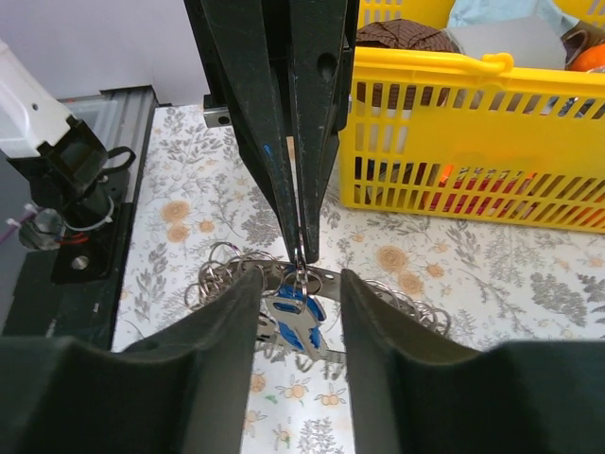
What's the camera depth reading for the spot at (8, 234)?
49.9 centimetres
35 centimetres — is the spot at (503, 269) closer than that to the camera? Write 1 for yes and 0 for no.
0
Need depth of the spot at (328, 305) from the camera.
43.5 centimetres
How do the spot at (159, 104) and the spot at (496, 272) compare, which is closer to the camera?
the spot at (496, 272)
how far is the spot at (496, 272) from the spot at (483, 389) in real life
47.9 centimetres
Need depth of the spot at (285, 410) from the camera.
36.6 centimetres
